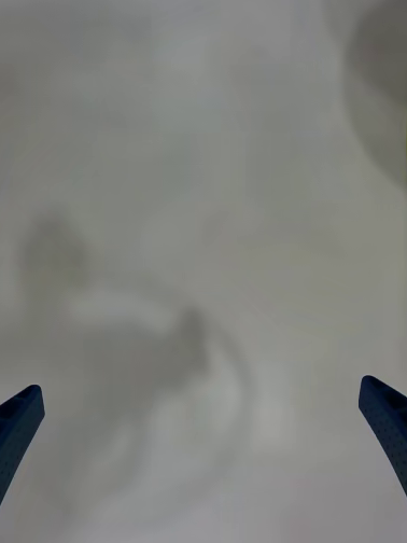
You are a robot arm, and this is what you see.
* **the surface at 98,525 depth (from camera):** 0.302 meters
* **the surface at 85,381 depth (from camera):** 0.315 meters
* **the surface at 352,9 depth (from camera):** 0.398 meters
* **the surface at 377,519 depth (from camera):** 0.335 meters
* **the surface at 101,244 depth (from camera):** 0.333 meters
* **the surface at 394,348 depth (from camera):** 0.356 meters
